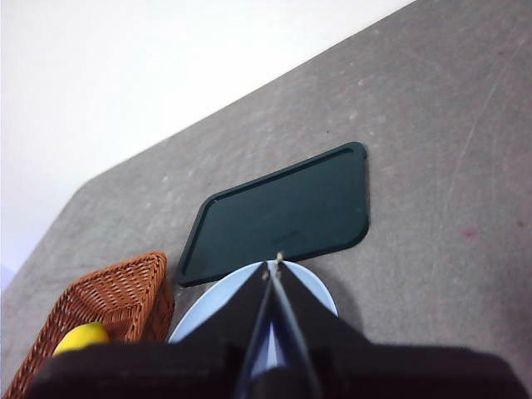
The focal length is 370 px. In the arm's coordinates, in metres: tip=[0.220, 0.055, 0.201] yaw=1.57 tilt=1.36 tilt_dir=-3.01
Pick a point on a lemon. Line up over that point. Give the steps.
Lemon: at (81, 337)
Spot straight below the gripper: below the picture
Error right in the picture ≈ -0.340 m
Error up in the picture ≈ 0.181 m
Picture right, in the arm's axes = (cos(yaw), sin(yaw)) = (cos(1.57), sin(1.57)) = (0.001, 1.000)
Picture up, in the arm's axes = (-sin(yaw), cos(yaw)) = (-1.000, 0.001)
Move = error right × picture right + error up × picture up = -0.340 × (0.001, 1.000) + 0.181 × (-1.000, 0.001) = (-0.181, -0.340) m
Goal = tip + move = (0.220, 0.055) + (-0.181, -0.340) = (0.039, -0.285) m
Length of the move = √((-0.181)² + (-0.340)²) = 0.385 m
Lined up already (within 0.02 m)? 0.385 ≥ 0.02, so no
